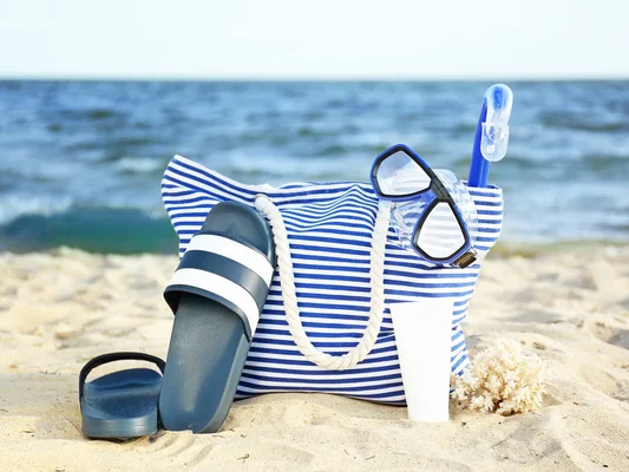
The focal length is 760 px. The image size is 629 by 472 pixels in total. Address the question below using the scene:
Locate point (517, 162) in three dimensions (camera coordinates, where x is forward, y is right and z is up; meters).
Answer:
(10.04, 2.67, 0.97)

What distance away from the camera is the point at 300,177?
971 cm

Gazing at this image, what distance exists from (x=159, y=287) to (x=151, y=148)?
22.3 feet

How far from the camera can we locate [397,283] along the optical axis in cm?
250

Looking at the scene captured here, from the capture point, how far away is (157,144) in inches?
451

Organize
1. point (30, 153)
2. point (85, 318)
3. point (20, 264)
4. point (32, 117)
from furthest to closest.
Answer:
point (32, 117) > point (30, 153) > point (20, 264) > point (85, 318)

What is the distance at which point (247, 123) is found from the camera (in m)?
13.5

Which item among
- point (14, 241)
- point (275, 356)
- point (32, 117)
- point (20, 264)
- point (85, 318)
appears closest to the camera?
point (275, 356)

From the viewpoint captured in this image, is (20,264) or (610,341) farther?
(20,264)

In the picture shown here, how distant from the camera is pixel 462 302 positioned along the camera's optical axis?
2563 millimetres

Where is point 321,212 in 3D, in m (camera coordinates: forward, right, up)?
(2.72, 0.03, 0.08)

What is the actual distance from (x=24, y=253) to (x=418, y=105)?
11.6 m

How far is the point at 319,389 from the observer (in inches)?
102

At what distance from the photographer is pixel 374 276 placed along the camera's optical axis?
2.48m

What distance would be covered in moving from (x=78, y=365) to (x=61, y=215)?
183 inches

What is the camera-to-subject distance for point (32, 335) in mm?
3636

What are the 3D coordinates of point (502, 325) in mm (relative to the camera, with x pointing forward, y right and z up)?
(3582, 880, -418)

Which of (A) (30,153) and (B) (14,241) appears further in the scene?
(A) (30,153)

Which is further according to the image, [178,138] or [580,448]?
[178,138]

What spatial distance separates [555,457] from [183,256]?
1302mm

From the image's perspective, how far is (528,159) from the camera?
10150mm

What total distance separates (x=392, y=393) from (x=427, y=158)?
322 inches

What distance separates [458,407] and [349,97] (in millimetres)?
16651
